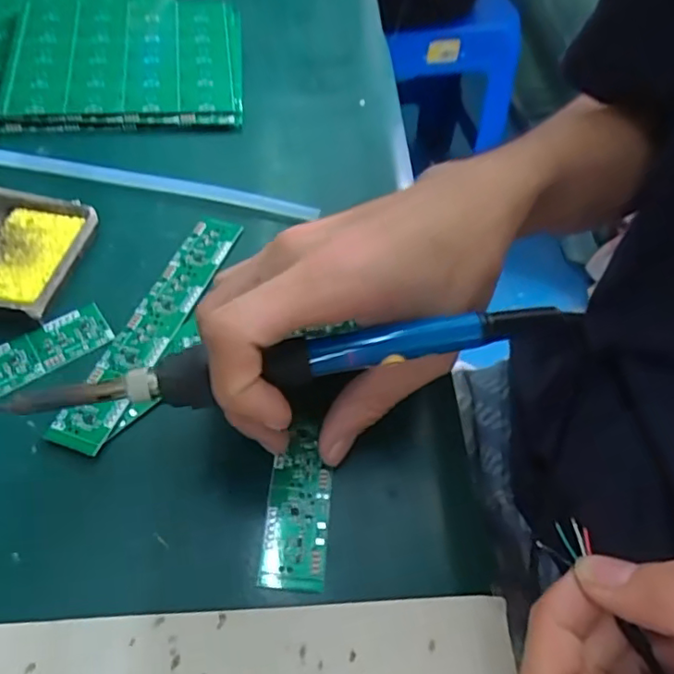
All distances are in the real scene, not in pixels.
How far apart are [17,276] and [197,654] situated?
18.8cm

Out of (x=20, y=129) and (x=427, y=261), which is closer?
(x=427, y=261)

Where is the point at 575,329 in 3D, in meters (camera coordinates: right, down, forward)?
(0.160, -0.005, 0.400)

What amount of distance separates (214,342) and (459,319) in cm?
9.0

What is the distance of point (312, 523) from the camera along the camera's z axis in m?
0.234

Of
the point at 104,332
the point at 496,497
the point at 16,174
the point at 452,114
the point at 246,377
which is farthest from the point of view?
the point at 452,114

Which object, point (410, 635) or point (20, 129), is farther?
point (20, 129)

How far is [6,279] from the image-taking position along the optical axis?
273mm

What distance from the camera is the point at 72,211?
29.7 cm

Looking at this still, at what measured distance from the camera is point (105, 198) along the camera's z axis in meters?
0.329

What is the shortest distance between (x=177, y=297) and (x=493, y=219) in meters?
0.153

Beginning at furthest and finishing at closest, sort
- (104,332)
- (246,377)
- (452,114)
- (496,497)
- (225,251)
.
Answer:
(452,114)
(496,497)
(225,251)
(104,332)
(246,377)

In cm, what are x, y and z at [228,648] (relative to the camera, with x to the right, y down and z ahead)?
(-3.9, 11.1, 20.6)

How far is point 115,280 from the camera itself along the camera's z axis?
11.59 inches

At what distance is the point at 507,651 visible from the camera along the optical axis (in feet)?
0.706

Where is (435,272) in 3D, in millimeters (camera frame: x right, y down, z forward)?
(37, -24, 220)

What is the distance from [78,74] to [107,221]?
0.126 m

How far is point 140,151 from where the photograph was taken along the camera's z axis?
380 millimetres

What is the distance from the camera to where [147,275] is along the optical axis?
300mm

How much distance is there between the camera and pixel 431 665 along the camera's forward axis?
0.209m

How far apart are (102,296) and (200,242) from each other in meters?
0.058

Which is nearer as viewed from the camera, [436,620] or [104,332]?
[436,620]

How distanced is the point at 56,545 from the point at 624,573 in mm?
201
